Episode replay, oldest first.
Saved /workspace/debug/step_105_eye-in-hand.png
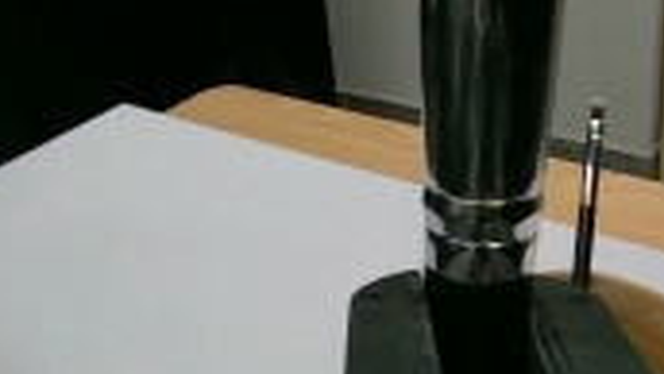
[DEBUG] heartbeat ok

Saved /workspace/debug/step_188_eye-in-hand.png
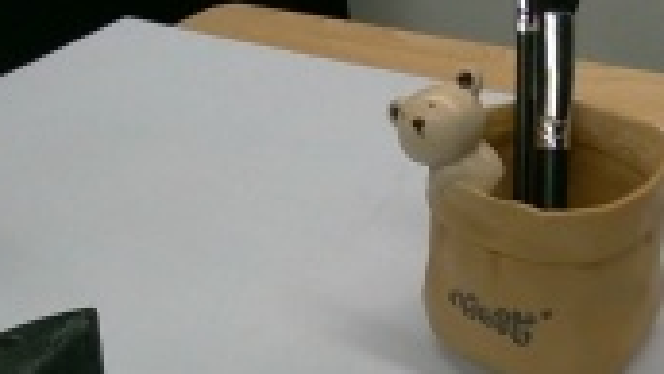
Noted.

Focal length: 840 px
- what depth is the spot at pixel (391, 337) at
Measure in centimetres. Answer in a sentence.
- The spot at pixel (391, 337) appears at a camera distance of 31.7 centimetres.
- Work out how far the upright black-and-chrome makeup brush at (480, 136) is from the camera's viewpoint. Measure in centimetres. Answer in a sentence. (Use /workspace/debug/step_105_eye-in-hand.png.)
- From where the picture was taken, the upright black-and-chrome makeup brush at (480, 136) is about 7.3 centimetres away.
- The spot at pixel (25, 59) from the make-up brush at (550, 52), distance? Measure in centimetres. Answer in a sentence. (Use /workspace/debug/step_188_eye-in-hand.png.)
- Measured point to point, the spot at pixel (25, 59) and the make-up brush at (550, 52) are 109.3 centimetres apart.
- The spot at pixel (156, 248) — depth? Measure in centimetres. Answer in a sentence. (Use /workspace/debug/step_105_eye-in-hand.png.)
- Looking through the camera, the spot at pixel (156, 248) is about 48.7 centimetres away.
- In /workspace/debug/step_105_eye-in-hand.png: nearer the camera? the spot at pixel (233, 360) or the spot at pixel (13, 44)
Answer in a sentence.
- Comparing the spot at pixel (233, 360) with the spot at pixel (13, 44), the nearer to the camera is the spot at pixel (233, 360).
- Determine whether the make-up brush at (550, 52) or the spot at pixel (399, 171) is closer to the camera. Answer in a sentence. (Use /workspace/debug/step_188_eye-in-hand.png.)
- In the depth comparison of the make-up brush at (550, 52) and the spot at pixel (399, 171), the closer one is the make-up brush at (550, 52).
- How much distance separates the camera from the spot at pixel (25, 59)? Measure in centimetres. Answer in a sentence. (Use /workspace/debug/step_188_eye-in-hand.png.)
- In camera coordinates, the spot at pixel (25, 59) has a depth of 124.7 centimetres.
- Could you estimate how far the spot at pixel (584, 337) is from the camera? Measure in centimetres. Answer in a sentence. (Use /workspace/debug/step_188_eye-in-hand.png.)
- The spot at pixel (584, 337) is at a depth of 25.6 centimetres.
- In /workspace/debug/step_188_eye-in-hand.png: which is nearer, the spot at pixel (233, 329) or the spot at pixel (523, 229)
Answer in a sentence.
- Comparing the spot at pixel (233, 329) and the spot at pixel (523, 229), the smaller distance from the camera belongs to the spot at pixel (523, 229).
